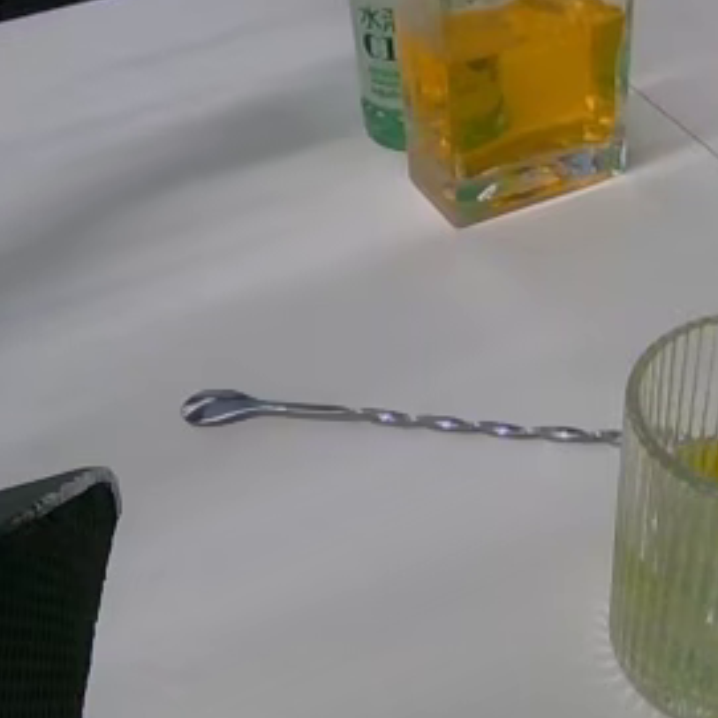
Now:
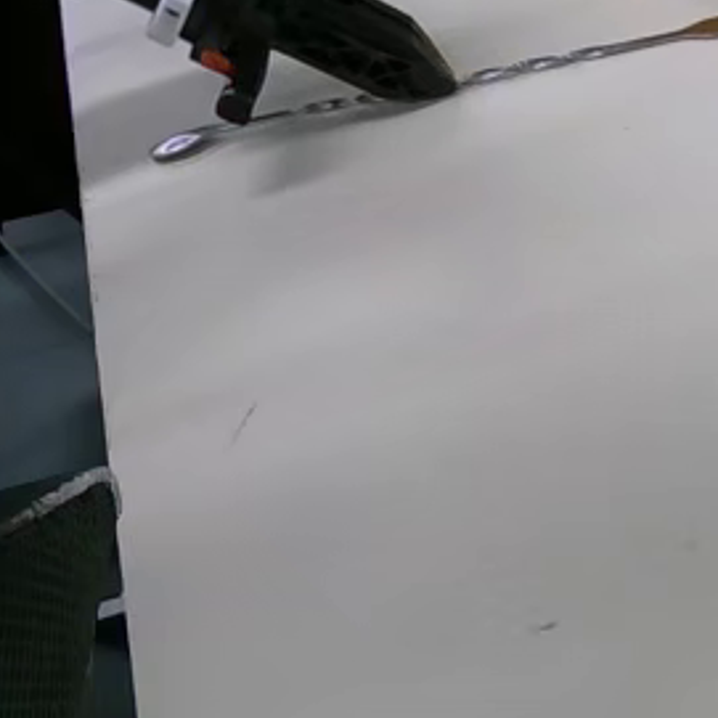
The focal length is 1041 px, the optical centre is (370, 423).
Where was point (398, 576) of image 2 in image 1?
out of view
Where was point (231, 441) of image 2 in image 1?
out of view
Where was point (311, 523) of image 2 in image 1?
out of view
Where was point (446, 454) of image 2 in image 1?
out of view
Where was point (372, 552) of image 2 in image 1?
out of view
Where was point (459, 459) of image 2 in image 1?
out of view
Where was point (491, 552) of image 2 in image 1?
out of view
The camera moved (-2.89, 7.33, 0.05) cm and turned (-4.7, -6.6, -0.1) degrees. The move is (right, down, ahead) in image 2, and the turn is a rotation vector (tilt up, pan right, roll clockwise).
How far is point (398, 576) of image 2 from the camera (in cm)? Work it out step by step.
In image 1: out of view, so can't triangulate
Estimated depth ≈ 27.5 cm
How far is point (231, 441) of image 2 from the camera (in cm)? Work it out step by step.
In image 1: out of view, so can't triangulate
Estimated depth ≈ 31.8 cm
